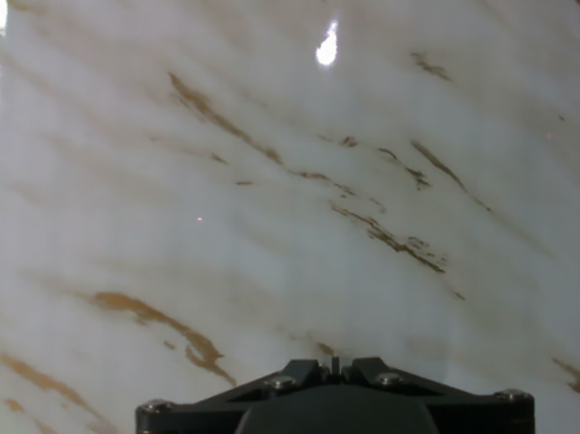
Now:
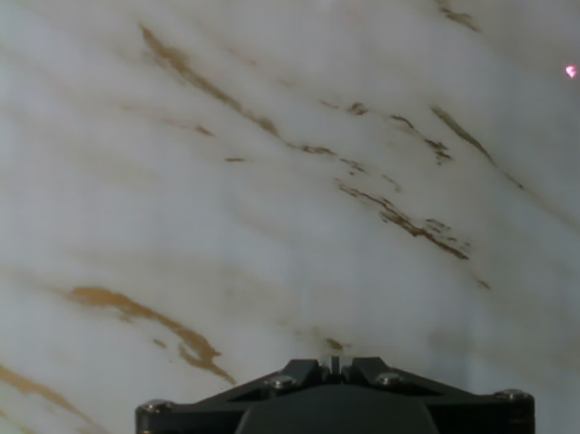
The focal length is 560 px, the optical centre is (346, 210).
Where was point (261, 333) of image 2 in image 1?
[260, 337]
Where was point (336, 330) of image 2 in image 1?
[327, 335]
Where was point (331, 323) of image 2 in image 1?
[323, 329]
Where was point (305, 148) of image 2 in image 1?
[304, 174]
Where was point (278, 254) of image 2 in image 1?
[277, 265]
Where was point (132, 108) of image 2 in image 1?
[158, 138]
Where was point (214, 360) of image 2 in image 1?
[217, 361]
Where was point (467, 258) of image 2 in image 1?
[443, 271]
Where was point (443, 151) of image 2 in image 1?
[422, 178]
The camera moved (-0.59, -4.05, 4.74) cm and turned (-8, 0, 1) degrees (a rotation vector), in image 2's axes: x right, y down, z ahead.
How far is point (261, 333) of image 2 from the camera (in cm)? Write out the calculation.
Same point in image 1: (260, 337)
Lens distortion: small
With the camera's turn undone = (260, 337) rotated by (8, 0, -1) degrees = (263, 258)
Parallax in y = 258 − 333 = -75 px
Pixels from centre = 258 − 210 = 48 px
Depth = (focal length × move down − pixels from centre × move ahead) / parallax = (560 × (-4.05) − 48 × 4.74) / (-75) = (-2268 − 227.52) / (-75) = -2495.52 / (-75) = 33.3 cm
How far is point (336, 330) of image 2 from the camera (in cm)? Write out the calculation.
Same point in image 1: (327, 335)
Lens distortion: small
With the camera's turn undone = (327, 335) rotated by (8, 0, -1) degrees = (329, 255)
Parallax in y = 255 − 330 = -75 px
Pixels from centre = 255 − 210 = 45 px
Depth = (focal length × move down − pixels from centre × move ahead) / parallax = (560 × (-4.05) − 45 × 4.74) / (-75) = (-2268 − 213.3) / (-75) = -2481.3 / (-75) = 33.1 cm
